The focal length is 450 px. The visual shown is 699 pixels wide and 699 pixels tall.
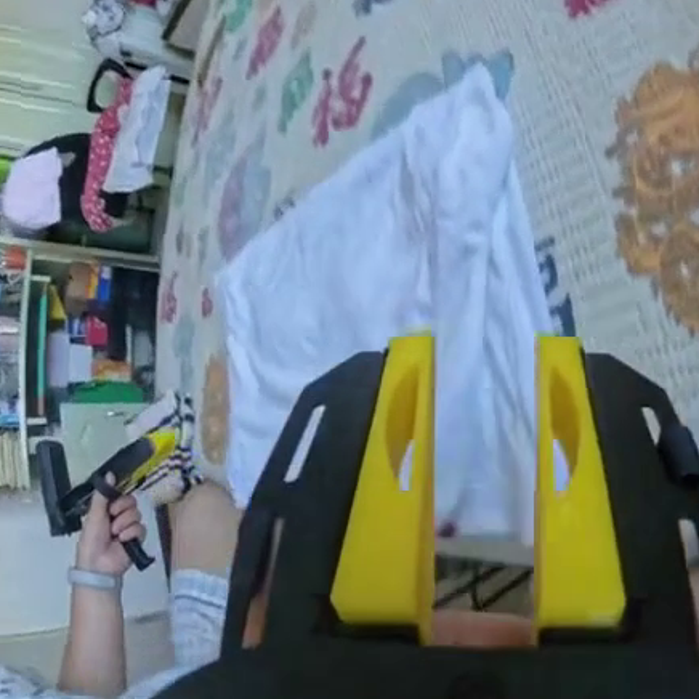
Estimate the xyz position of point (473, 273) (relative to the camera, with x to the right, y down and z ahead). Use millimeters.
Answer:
(85, -54, 302)

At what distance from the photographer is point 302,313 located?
0.520 m

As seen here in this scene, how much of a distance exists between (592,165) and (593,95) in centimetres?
5.3

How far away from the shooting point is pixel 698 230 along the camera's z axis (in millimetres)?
185

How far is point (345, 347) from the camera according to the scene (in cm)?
44.4

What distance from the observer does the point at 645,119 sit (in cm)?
20.8

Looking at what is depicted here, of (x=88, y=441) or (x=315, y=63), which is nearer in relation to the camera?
(x=315, y=63)

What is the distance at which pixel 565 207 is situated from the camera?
0.255 metres

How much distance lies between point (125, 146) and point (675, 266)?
1.903 meters

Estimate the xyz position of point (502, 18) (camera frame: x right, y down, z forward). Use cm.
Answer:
(10.8, -27.7, 30.0)

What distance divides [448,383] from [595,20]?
28.4 cm

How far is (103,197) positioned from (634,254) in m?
1.965

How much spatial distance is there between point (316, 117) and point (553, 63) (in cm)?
33.2

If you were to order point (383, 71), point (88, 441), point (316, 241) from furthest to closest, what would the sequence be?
point (88, 441), point (316, 241), point (383, 71)

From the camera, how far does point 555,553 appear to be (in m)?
0.061

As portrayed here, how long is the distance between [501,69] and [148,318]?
2.942 meters

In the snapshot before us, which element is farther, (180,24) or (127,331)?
(127,331)

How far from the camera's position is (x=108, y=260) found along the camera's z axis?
2.561 m

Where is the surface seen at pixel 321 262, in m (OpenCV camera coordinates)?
(-0.032, -0.094, 0.491)

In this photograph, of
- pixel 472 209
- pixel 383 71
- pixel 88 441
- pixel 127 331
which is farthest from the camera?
pixel 127 331

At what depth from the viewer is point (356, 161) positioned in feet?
1.440

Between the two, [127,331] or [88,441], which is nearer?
[88,441]

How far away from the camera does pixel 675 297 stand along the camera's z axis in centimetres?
19.6
